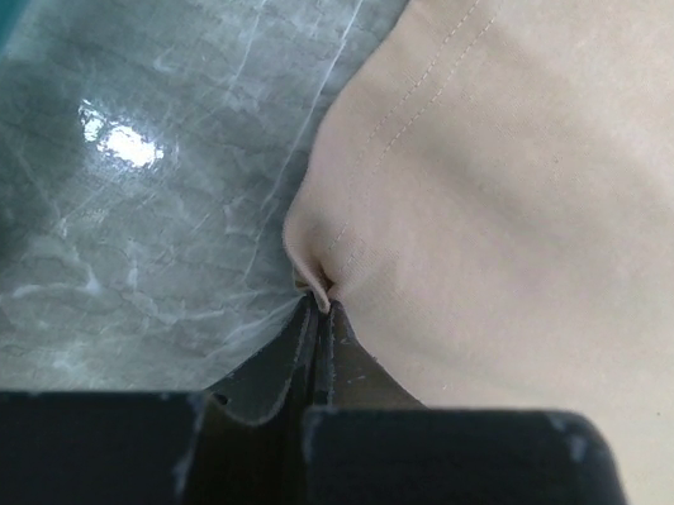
range to the tan cloth at pixel (x=523, y=198) (centimeters) = 16.8
depth reading for the spot at pixel (x=158, y=324) (centimeters) = 16.0
measured depth of the spot at pixel (x=34, y=184) (centimeters) = 13.6
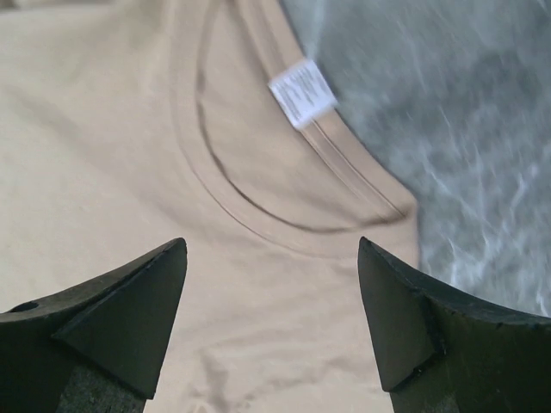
range to the spot at pixel (x=118, y=163) (centimeters) = 24.5
depth reading for the collar at pixel (x=250, y=219) (centimeters) = 24.1
measured depth of the little white label at pixel (x=301, y=94) (centimeters) = 20.7
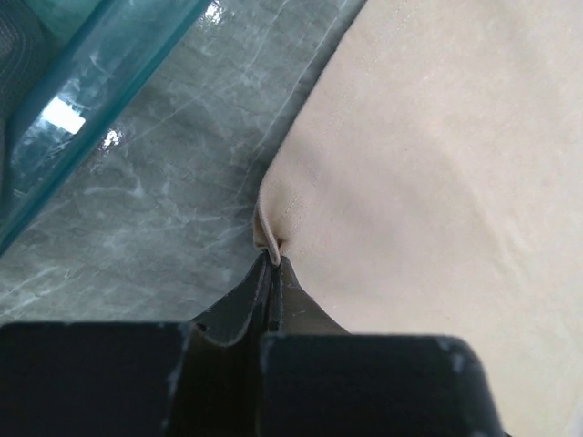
range to the spot at pixel (x=550, y=417) (centimeters) = 36.4
depth reading for the cloth at pixel (x=437, y=155) (centimeters) = 20.1
measured depth of the spot at pixel (x=315, y=147) (centimeters) = 17.7
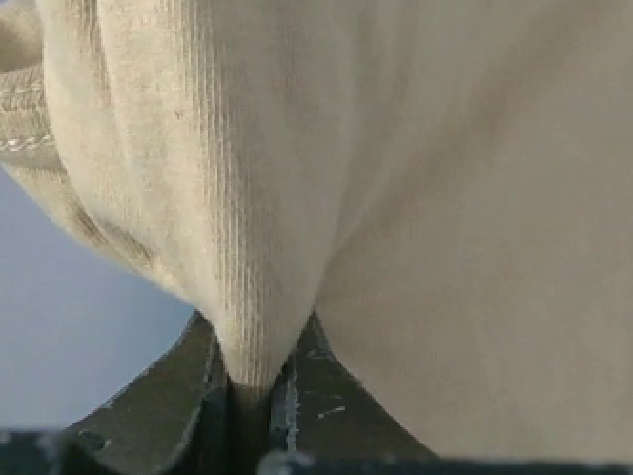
range to the tan tee at pixel (x=454, y=138) (centimeters) = 15.1
depth reading for the spot at pixel (x=267, y=321) (centimeters) = 9.9
measured depth of the spot at pixel (x=8, y=113) (centimeters) = 11.4
